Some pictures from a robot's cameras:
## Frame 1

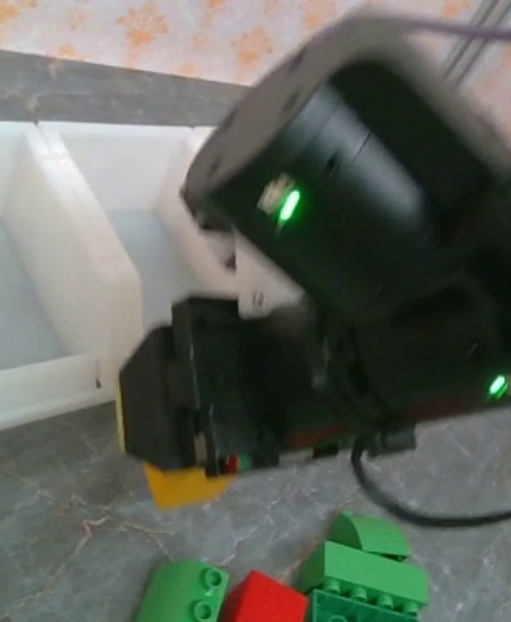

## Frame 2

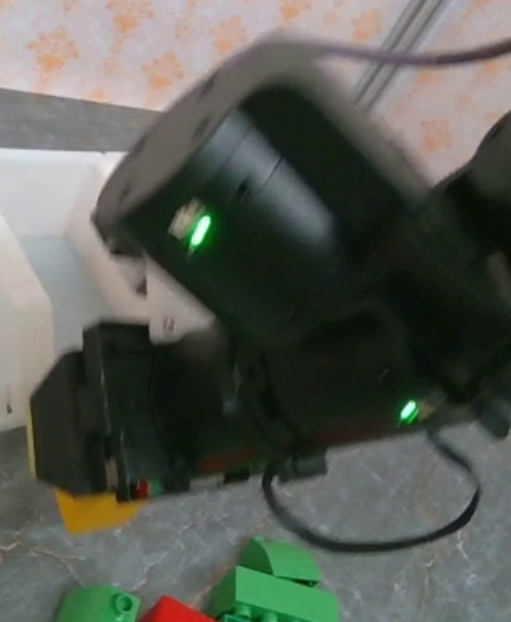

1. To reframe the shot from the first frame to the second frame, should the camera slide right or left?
Right.
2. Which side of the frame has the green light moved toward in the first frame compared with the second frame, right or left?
Right.
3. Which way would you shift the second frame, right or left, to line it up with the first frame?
Right.
